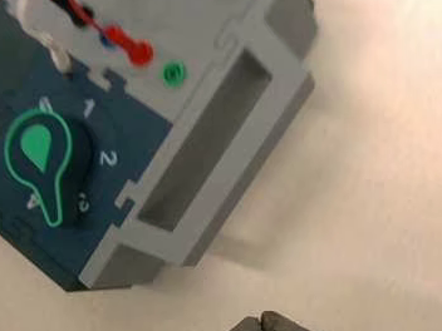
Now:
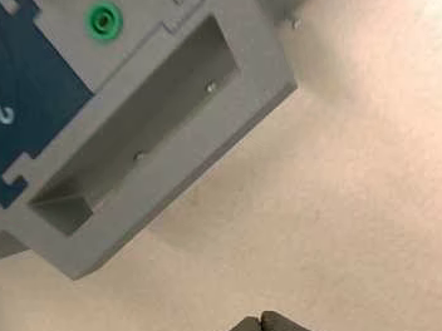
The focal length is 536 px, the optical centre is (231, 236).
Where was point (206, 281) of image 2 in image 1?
hidden
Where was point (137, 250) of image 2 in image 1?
hidden
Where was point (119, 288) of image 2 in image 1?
hidden
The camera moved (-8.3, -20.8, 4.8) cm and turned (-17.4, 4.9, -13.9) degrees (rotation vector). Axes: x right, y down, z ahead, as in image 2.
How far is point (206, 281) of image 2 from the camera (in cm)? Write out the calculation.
Same point in image 1: hidden, so can't triangulate
Depth ≈ 29.7 cm
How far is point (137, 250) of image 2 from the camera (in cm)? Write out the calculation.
Same point in image 1: hidden, so can't triangulate
Depth ≈ 30.5 cm
